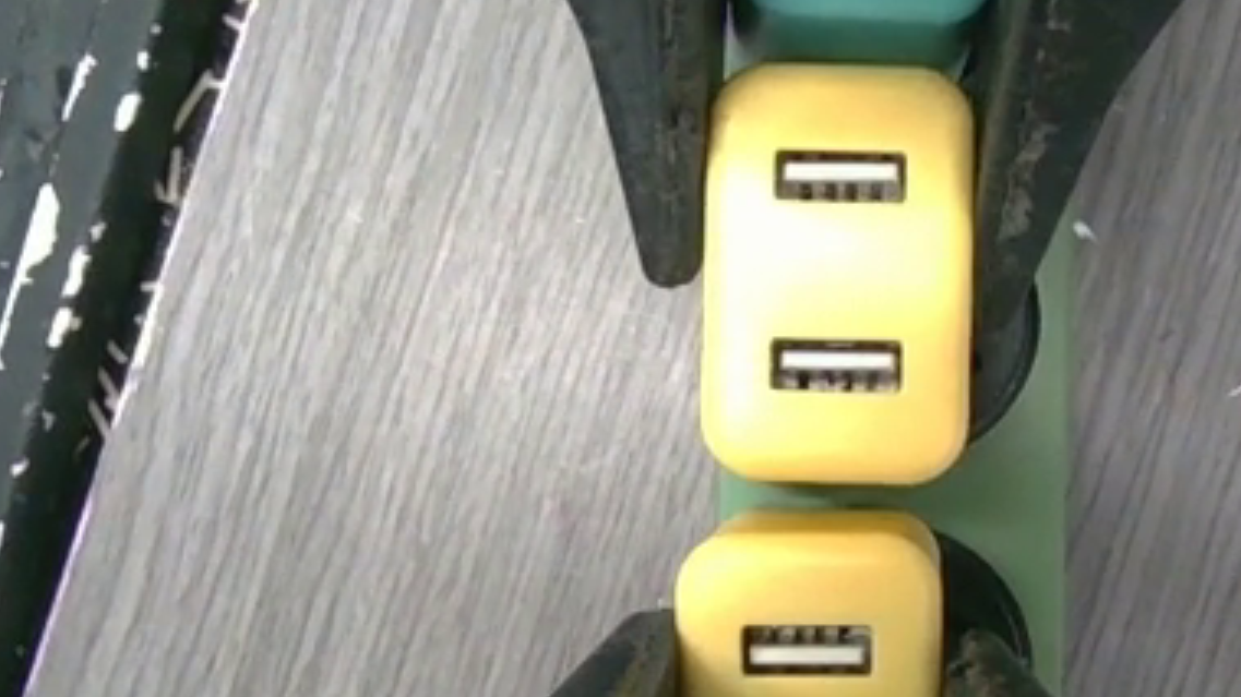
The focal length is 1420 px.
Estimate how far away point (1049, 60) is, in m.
0.12
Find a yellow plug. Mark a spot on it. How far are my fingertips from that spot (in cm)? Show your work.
Where the fingertips would meet: pixel (805, 658), depth ≈ 14.9 cm
Yellow plug: pixel (836, 296), depth ≈ 13.3 cm
Ahead = object depth − fingertip depth = 13.3 − 14.9 = -1.6 cm
Right of the fingertips ≈ 0.3 cm
Down from the fingertips ≈ -3.6 cm
Straight-line distance = √(ahead² + right² + down²) = √((-1.6)² + 0.3² + (-3.6)²) = 4.0 cm
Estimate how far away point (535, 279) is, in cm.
20.9
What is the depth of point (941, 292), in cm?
13.3
